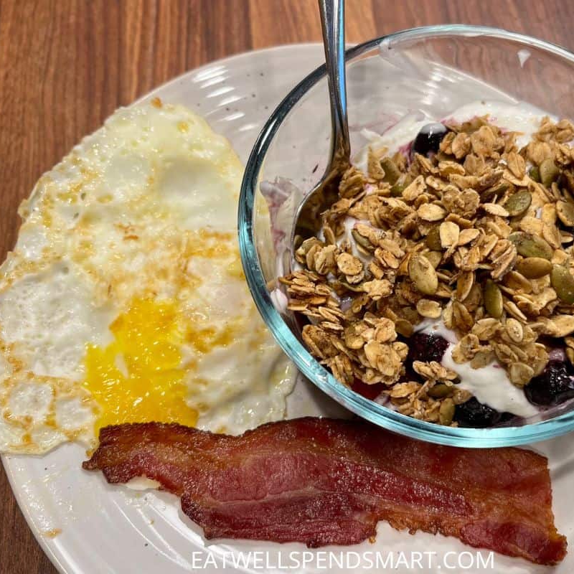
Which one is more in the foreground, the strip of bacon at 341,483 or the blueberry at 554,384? the blueberry
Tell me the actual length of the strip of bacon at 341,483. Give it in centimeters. approximately 16.3cm
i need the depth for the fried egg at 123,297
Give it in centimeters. approximately 32.5cm
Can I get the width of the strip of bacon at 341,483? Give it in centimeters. approximately 4.3cm
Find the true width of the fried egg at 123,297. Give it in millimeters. approximately 114mm
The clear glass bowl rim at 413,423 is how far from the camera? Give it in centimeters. approximately 25.7cm
